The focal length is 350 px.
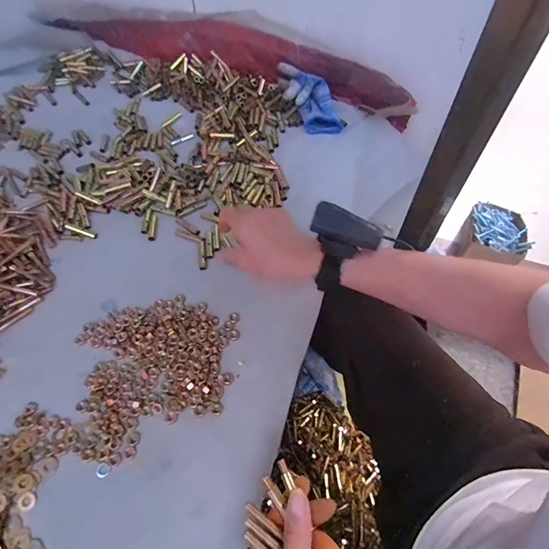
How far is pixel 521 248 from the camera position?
948 millimetres

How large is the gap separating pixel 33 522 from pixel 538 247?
53.97 inches

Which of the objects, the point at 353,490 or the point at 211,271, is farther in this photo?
the point at 353,490

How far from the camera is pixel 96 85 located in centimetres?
77.2

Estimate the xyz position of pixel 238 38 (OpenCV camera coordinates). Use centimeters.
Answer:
(-6.9, -45.3, 68.2)

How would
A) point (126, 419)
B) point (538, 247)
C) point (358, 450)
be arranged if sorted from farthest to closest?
point (538, 247) > point (358, 450) > point (126, 419)

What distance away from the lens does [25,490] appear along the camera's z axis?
0.36 m

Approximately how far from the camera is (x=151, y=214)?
0.54m

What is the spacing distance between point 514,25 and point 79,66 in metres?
0.86

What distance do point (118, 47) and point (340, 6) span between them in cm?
50.4

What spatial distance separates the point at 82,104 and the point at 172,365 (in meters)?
0.62

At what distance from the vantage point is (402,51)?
0.63 metres

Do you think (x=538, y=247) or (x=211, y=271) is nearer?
(x=211, y=271)

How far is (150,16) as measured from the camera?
0.71m

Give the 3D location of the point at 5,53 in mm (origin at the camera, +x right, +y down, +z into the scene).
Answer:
(-595, -488, 784)

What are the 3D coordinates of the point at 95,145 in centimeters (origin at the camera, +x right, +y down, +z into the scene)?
(-33.0, -23.8, 65.3)

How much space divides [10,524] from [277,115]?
0.69 m

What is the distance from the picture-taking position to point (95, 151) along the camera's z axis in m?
0.64

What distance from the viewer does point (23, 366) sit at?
434 mm

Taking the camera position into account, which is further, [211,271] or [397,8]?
[397,8]

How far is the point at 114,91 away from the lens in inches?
29.73

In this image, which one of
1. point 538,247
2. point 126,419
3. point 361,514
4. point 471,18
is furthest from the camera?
point 538,247

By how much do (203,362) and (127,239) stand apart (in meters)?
0.23
